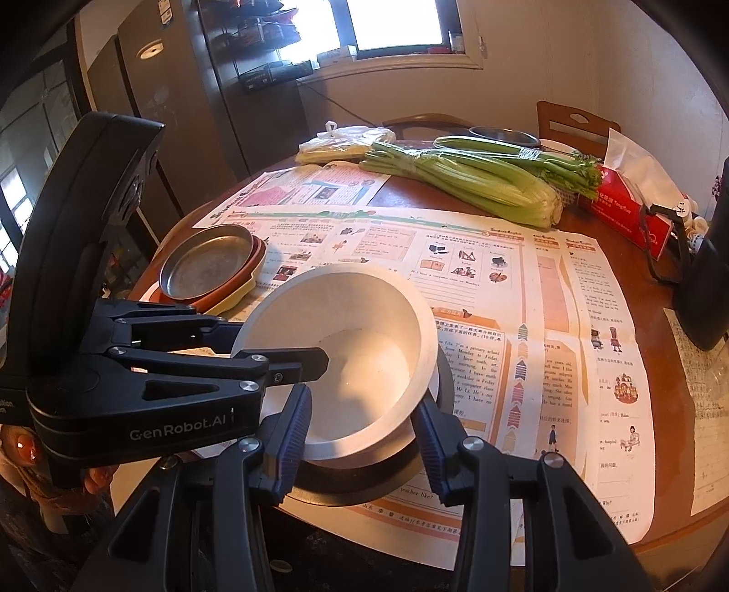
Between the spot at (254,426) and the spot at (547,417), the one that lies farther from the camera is the spot at (547,417).
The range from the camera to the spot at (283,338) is 168 millimeters.
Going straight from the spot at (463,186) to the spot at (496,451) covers 383 millimeters.
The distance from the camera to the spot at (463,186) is 355 millimeters.
